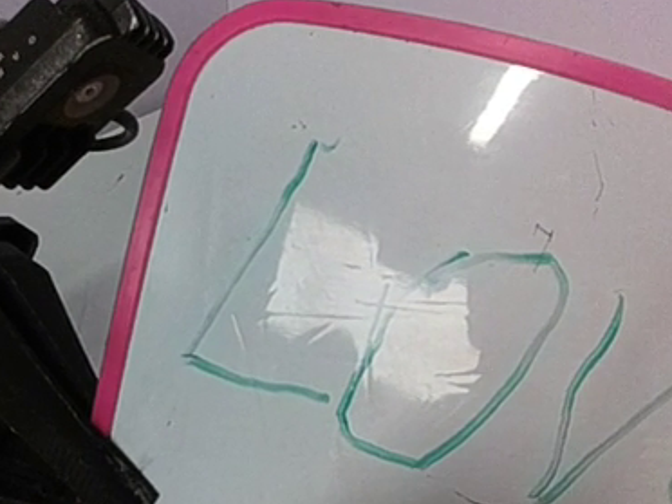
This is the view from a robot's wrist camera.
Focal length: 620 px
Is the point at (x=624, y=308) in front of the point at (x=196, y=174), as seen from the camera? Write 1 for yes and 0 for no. 1
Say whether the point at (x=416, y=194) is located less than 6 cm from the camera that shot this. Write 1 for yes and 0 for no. 0
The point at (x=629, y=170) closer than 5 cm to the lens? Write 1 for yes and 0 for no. 0
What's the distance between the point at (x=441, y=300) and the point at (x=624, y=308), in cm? 3.5 cm.
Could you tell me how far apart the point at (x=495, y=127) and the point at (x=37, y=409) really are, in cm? 11.2 cm.
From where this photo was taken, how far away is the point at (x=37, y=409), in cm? 12.2 cm.
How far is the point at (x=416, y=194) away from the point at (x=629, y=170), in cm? 4.1 cm.
